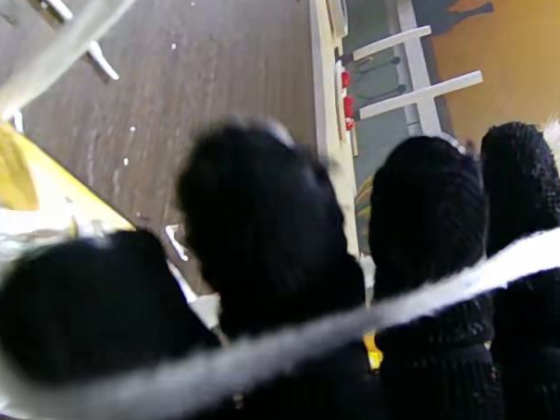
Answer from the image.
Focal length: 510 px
<question>Say the depth of the point at <155, 222>. I need it in centimeters. Digits only.</question>
<answer>33.3</answer>
<question>what is distance of the point at <325, 320> to the camera
I need it in centimeters. Digits only.</question>
<answer>7.0</answer>
<question>Between the point at <118, 179> and the point at <130, 154>, how far is it (centimeters)? Digits only.</question>
<answer>2.4</answer>
<question>i need the depth for the point at <130, 154>
I need it in centimeters. Digits only.</question>
<answer>32.6</answer>
<question>depth of the point at <118, 179>
I need it in centimeters. Digits only.</question>
<answer>30.8</answer>
<question>Could you work out the distance between the point at <114, 143> and the point at <155, 222> (centimeters)? Digits only.</question>
<answer>5.2</answer>
<question>Relative to the point at <205, 376>, how far back does the point at <58, 114> sit (centimeters)? Digits only.</question>
<answer>21.0</answer>
